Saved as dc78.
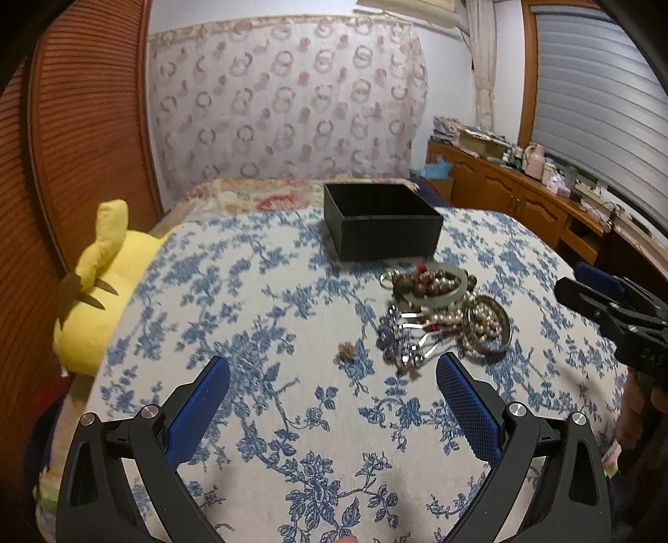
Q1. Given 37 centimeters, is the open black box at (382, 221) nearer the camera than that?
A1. Yes.

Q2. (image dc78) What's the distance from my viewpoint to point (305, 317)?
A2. 23.2 centimeters.

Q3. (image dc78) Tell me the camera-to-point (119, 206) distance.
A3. 41.6 centimeters.

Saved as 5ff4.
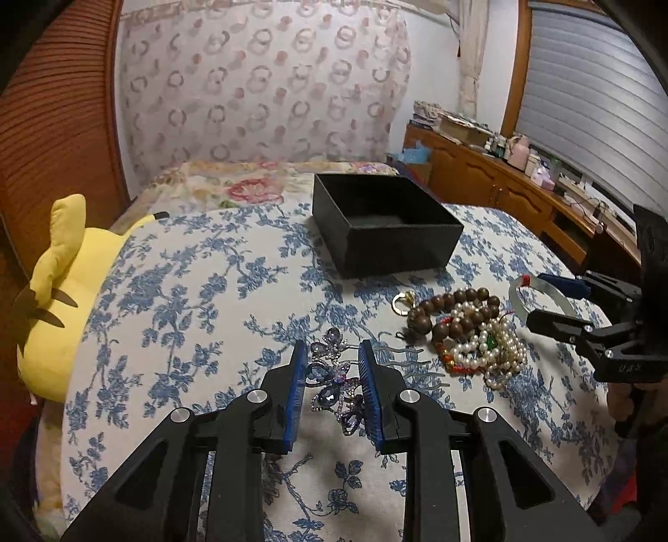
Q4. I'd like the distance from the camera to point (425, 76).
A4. 161.4 centimeters.

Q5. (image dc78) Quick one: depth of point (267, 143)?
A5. 180.1 centimeters.

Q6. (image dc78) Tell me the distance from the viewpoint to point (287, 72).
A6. 146.5 centimeters.

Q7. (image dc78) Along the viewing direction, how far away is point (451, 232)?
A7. 37.9 centimeters.

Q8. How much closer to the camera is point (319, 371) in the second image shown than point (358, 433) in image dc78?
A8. 2.5 centimeters.

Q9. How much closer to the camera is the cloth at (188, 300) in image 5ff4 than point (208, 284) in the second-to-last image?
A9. 6.3 centimeters.

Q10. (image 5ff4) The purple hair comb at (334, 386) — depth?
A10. 11.8 centimeters.

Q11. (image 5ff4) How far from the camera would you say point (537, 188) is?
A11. 99.9 centimeters.

